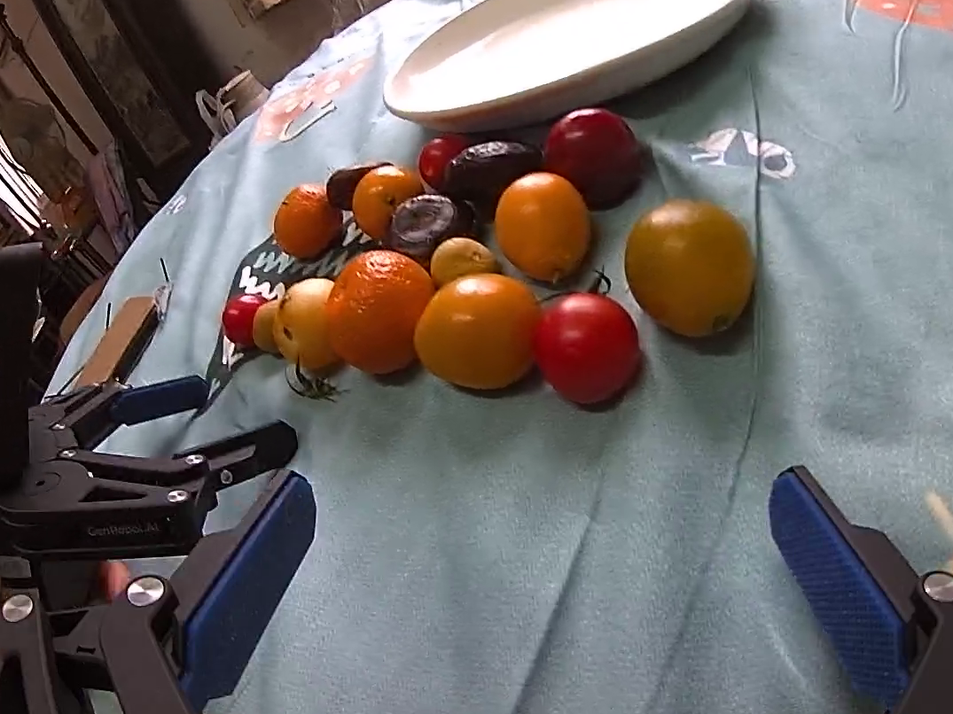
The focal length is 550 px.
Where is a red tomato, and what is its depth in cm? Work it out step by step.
Location: (585, 337)
Opposite edges: (587, 293), (587, 404)
Size in pixels = 404 − 293 = 111 px
Real size ≈ 3.1 cm
Distance = focal length × real size ÷ size in pixels = 550 × 3.1 ÷ 111 = 15.4 cm
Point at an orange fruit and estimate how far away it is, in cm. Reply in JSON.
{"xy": [378, 298], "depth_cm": 18.3}
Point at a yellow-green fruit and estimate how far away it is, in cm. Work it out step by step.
Location: (688, 262)
Opposite edges: (681, 334), (696, 201)
Size in pixels = √((696 − 681)² + (334 − 201)²) = 134 px
Real size ≈ 3.8 cm
Distance = focal length × real size ÷ size in pixels = 550 × 3.8 ÷ 134 = 15.6 cm
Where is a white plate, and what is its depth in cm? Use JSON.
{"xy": [595, 30], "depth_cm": 33.2}
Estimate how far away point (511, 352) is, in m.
0.162
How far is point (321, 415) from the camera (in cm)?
20.4
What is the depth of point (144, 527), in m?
0.123
